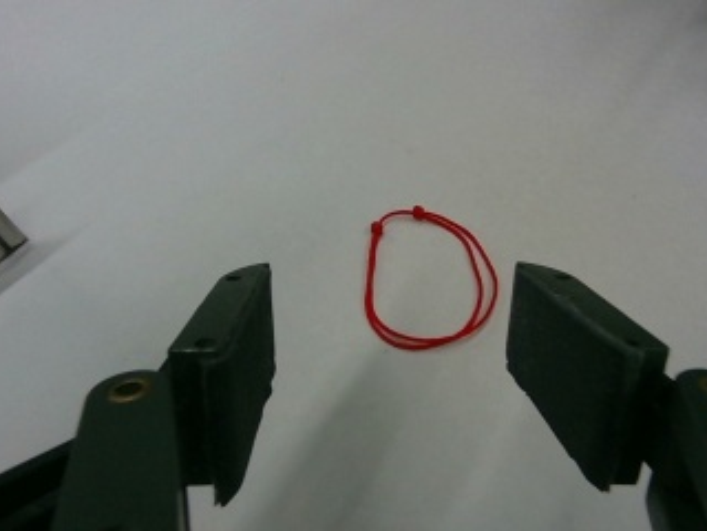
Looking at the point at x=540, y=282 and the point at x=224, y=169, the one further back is the point at x=224, y=169.
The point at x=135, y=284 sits 16.8 centimetres from the camera.
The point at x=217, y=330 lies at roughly 7.2 centimetres from the camera.
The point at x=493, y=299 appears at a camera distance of 16.6 centimetres.
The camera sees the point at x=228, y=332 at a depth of 7.2 centimetres.
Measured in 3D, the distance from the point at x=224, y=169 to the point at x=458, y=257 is 10.3 centimetres.
